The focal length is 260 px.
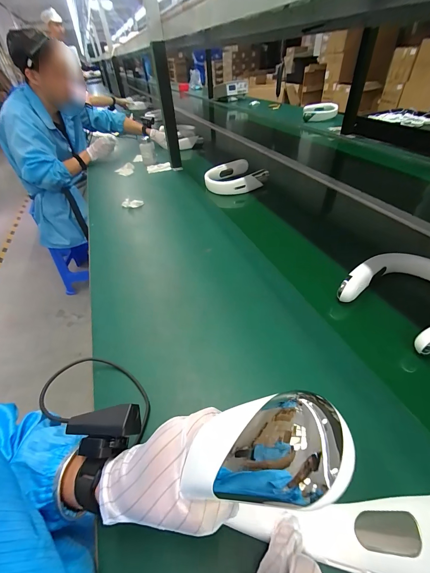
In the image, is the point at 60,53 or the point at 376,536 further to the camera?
the point at 60,53

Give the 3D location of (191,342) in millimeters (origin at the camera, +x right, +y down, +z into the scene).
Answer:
(-41, 97, 448)

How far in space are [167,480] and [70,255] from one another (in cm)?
181.4

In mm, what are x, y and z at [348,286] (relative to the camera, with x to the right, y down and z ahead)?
(241, 0, 467)

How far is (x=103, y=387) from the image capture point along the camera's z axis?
15.67 inches

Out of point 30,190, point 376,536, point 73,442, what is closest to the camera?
point 376,536

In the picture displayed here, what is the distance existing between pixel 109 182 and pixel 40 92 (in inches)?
18.82

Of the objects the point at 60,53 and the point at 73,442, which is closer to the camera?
the point at 73,442

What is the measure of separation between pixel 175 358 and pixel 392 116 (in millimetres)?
1578

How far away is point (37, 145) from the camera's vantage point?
1108 millimetres

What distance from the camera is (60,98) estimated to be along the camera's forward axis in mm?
1186

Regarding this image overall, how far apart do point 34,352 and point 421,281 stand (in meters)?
1.725

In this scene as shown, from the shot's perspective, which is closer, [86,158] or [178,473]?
[178,473]

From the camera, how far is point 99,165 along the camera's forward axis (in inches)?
49.56

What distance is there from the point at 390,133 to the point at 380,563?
1.566 metres

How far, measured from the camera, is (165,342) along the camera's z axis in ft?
1.466

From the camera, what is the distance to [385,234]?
1.378m

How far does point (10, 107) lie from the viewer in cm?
112.4

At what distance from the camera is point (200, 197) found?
35.43 inches

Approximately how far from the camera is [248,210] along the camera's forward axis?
0.923 meters

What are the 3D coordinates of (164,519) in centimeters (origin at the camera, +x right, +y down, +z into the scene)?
(-3.8, 17.6, 19.5)

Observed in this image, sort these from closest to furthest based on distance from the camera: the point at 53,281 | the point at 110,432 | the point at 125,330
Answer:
1. the point at 110,432
2. the point at 125,330
3. the point at 53,281
